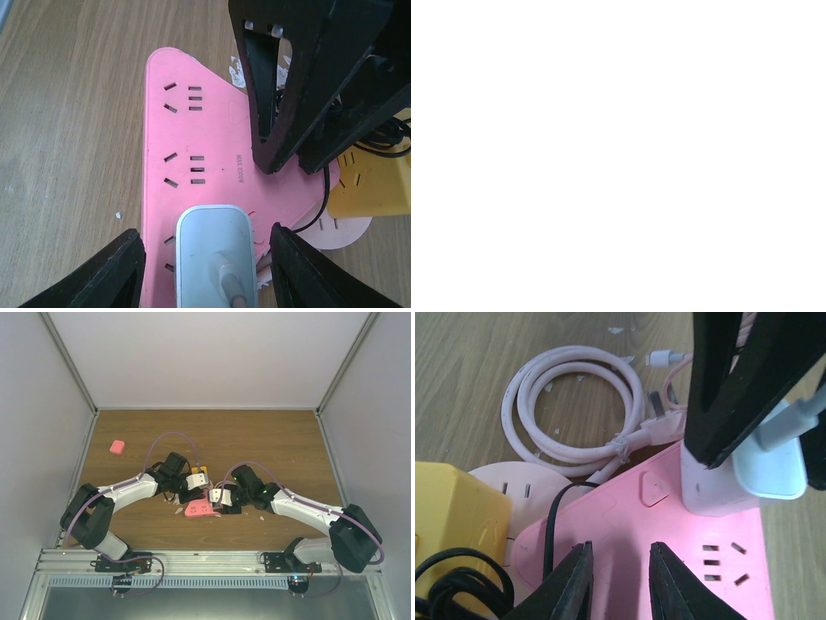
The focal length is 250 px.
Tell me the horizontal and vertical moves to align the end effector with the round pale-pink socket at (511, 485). You'd go 6.1 cm to the left and 0.3 cm up.
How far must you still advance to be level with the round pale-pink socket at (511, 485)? It's 5.2 cm.
